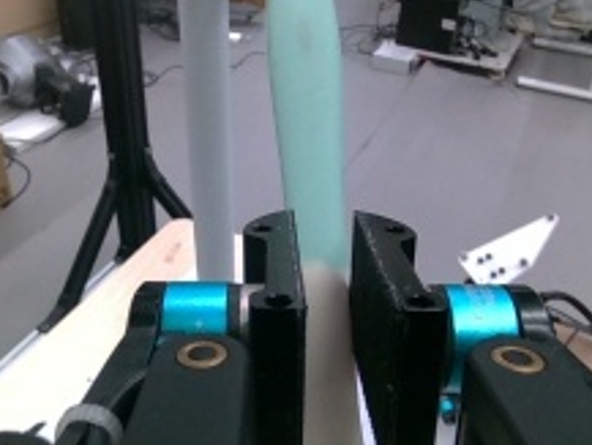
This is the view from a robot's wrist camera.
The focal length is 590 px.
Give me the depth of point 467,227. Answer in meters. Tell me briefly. 1.94 m or so.
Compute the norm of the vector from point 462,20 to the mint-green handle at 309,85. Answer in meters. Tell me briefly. ~3.29 m
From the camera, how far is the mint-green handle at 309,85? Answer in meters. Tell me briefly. The camera is 0.13 m from the mint-green handle at 309,85.
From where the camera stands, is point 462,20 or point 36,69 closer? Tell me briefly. Point 36,69 sits closer.
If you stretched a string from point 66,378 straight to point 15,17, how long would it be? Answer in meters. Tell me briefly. Around 2.97 m, point to point.
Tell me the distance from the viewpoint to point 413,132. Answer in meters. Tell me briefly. Looks like 2.52 m.
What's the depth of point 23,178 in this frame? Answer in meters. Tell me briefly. Estimated at 2.06 m.
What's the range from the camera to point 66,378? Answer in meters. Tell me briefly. The camera is 0.56 m from point 66,378.
